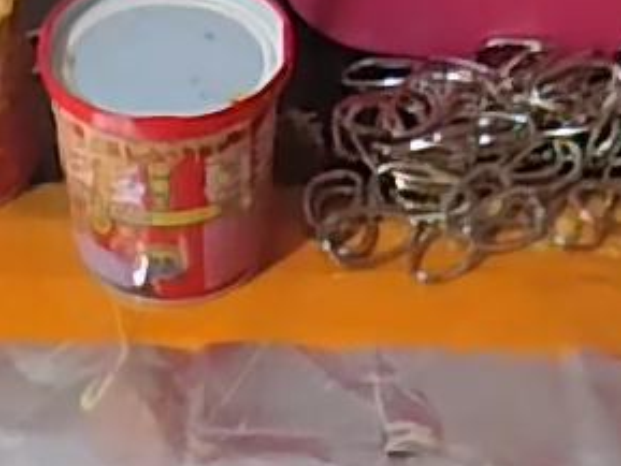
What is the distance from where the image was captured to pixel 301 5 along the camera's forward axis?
1.519ft

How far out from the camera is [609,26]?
442mm

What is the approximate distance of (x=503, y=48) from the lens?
45.0 centimetres

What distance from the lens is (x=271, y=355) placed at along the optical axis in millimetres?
364

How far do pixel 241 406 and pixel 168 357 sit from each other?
2.8cm

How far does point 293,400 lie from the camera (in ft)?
1.154

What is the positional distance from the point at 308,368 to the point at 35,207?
0.369 ft

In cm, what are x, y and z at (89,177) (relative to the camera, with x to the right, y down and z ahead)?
(-6.3, -1.6, 34.4)

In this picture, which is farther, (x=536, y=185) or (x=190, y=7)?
(x=536, y=185)

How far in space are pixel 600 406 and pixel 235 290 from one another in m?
0.114

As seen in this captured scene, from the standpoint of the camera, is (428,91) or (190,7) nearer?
(190,7)

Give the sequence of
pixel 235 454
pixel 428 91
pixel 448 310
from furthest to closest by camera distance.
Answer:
pixel 428 91 → pixel 448 310 → pixel 235 454

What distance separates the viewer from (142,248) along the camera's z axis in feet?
1.182

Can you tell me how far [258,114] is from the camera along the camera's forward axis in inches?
13.34

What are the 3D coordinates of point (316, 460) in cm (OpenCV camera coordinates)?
(0.2, 6.3, 33.8)

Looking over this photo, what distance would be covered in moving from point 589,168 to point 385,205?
0.073m

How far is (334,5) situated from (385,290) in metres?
0.121

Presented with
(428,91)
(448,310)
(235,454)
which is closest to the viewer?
(235,454)

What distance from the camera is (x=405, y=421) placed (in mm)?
346

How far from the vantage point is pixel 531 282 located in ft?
1.284

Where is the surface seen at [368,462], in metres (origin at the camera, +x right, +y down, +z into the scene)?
(0.016, 0.064, 0.337)

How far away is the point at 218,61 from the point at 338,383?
0.099 m

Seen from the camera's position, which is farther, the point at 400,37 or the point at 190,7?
the point at 400,37
